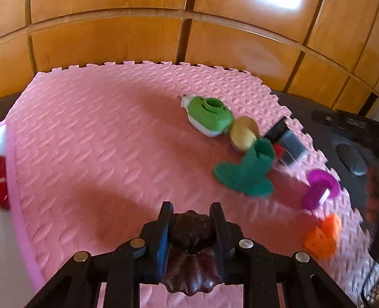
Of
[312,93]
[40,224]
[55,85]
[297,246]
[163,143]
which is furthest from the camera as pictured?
[312,93]

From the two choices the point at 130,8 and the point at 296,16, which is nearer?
the point at 130,8

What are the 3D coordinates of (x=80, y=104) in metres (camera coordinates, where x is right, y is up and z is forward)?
(-0.177, 0.081, 0.260)

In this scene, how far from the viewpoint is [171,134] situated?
252mm

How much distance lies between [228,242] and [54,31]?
1.615 feet

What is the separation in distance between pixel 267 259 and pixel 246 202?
14.6 centimetres

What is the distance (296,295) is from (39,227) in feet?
0.676

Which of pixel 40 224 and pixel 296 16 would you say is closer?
pixel 40 224

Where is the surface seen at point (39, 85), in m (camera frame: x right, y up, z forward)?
(-0.315, 0.148, 0.284)

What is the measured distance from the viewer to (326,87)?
0.596 meters

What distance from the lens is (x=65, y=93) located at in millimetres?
274

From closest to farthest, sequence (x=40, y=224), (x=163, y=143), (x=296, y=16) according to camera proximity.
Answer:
(x=40, y=224) → (x=163, y=143) → (x=296, y=16)

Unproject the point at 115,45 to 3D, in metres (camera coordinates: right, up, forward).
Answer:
(-0.170, 0.250, 0.355)

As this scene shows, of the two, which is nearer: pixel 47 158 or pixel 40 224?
pixel 40 224

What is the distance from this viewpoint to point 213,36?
39.7 centimetres

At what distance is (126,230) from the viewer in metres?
0.156

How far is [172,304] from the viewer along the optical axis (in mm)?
118

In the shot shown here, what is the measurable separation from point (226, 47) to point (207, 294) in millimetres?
504

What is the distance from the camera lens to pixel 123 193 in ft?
0.594

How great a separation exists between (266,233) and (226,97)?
262 millimetres

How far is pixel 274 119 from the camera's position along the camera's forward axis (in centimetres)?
33.6

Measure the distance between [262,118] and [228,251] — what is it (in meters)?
0.303

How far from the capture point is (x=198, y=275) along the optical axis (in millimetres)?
83
